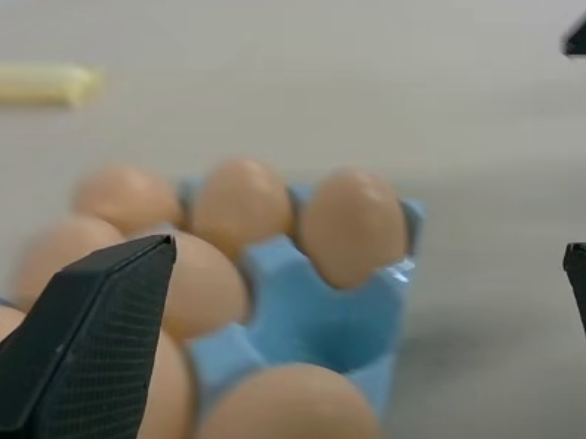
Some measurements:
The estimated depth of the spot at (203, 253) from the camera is 20.0 centimetres.
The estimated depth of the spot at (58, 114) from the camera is 43.9 centimetres.
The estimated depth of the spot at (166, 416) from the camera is 15.4 centimetres.
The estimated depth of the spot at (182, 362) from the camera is 17.0 centimetres.
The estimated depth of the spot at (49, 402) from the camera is 6.2 centimetres.
